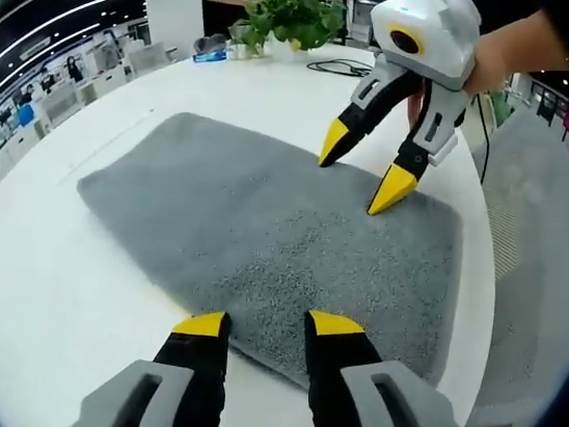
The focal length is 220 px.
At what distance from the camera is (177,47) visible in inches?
81.52

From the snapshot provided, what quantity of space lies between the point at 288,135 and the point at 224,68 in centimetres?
52.3

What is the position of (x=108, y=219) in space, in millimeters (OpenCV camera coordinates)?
(-164, 6, 157)

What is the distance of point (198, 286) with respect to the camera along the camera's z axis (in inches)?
4.77

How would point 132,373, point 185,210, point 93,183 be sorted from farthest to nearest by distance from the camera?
point 93,183 → point 185,210 → point 132,373

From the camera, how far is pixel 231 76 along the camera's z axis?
499 millimetres

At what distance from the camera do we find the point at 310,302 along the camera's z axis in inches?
4.55

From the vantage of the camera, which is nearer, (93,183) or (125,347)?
(125,347)

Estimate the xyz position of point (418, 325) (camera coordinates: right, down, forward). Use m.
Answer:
(0.082, 0.068, 0.102)

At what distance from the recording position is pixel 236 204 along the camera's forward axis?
0.533 feet

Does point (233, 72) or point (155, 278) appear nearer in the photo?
point (155, 278)

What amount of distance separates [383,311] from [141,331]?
15.6 centimetres

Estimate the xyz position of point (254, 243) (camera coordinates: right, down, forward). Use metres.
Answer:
(-0.019, 0.019, 0.140)

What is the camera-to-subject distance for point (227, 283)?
0.122 m

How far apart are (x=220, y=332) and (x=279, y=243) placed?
0.228ft

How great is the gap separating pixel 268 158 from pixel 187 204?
0.274 feet

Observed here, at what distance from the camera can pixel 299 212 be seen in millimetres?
156

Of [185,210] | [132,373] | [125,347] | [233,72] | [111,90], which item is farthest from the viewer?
[111,90]

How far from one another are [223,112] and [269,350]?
337 millimetres

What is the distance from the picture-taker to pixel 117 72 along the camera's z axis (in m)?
1.501

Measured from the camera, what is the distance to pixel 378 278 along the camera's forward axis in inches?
4.86

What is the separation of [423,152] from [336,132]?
8.1 centimetres
